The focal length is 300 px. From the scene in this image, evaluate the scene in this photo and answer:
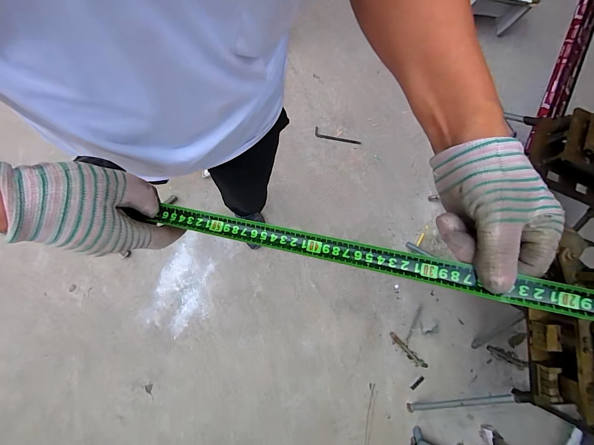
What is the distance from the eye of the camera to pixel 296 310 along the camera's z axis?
1281 mm

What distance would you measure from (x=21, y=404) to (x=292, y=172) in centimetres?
138.4

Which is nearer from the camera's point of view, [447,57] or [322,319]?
[447,57]

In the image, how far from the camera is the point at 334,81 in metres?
1.43

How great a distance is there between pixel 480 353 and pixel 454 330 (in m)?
0.16

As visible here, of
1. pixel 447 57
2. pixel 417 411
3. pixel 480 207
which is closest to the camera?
pixel 480 207

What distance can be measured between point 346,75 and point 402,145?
431 millimetres

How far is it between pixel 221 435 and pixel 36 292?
3.002 ft

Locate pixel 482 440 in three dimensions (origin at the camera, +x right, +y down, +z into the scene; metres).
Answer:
(0.817, 0.962, 1.320)

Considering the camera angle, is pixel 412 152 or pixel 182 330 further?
pixel 412 152

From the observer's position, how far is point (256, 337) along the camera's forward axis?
125.1 centimetres

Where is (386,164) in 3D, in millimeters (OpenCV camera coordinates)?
(420, -274, 1407)

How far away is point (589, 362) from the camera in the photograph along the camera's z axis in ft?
2.78

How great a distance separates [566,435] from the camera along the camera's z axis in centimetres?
141.7

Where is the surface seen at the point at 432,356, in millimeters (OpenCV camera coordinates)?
(603, 599, 1338)

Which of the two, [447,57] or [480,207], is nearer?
[480,207]

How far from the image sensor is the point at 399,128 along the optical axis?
143.2cm

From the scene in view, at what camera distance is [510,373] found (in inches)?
54.99

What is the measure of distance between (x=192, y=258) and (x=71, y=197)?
105.2 centimetres

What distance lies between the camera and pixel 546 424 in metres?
1.38

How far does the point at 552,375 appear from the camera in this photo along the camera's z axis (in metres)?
0.92

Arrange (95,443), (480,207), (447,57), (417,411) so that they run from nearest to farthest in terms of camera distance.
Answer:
(480,207), (447,57), (95,443), (417,411)

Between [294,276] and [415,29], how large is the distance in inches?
43.77
